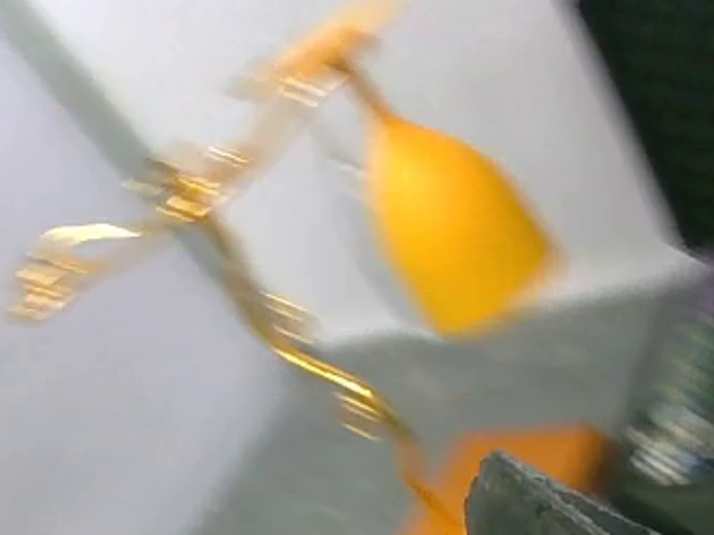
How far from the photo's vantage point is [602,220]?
80.2cm

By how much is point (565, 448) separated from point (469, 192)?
234 mm

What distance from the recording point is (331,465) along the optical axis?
83.9 cm

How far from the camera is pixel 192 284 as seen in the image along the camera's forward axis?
1052 mm

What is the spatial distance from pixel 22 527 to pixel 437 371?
1.419 feet

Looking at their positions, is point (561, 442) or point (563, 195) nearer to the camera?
point (561, 442)

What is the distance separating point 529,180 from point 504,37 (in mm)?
131

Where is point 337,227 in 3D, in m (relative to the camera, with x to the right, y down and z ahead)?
(-0.023, -0.040, 0.953)

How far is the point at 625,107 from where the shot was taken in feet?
2.131

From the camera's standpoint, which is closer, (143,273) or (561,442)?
(561,442)

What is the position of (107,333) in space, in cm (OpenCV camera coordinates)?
(-26.9, 7.0, 96.5)

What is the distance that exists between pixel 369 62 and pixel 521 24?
14.0 centimetres

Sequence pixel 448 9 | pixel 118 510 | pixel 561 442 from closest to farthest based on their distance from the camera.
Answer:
pixel 561 442 < pixel 448 9 < pixel 118 510

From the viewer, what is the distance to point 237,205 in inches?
39.68

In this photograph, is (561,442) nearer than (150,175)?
Yes

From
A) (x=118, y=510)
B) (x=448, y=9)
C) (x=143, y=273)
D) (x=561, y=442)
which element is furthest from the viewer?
(x=143, y=273)

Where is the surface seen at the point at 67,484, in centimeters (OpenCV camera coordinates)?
(-29.7, 22.2, 89.8)

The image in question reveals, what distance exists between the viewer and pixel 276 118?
1.563ft

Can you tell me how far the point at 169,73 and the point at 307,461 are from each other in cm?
40.9

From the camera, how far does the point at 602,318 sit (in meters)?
0.775

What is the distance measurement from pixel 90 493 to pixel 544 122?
1.843ft

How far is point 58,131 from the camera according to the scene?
972mm

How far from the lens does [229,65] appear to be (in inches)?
34.79
